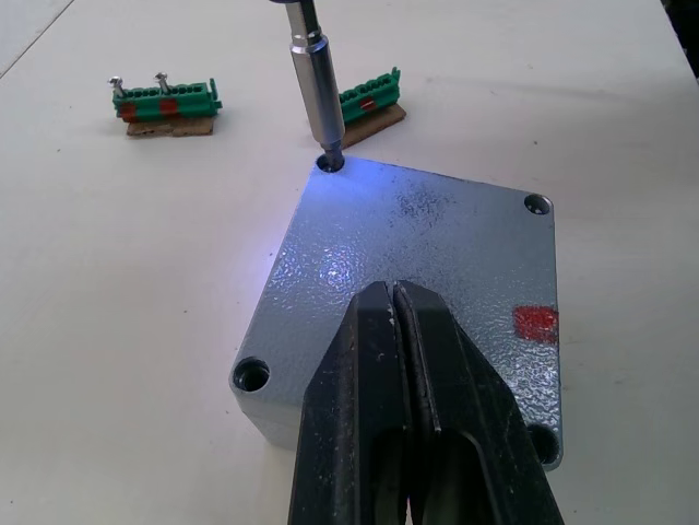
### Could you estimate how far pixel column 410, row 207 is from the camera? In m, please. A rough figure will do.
0.12 m.

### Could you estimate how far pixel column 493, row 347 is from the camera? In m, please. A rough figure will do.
0.09 m.

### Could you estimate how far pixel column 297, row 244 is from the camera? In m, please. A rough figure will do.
0.12 m.

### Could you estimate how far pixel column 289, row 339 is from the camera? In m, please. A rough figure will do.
0.10 m.

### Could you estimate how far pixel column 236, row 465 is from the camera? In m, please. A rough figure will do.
0.12 m.

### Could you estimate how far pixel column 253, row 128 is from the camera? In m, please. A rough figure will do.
0.21 m.

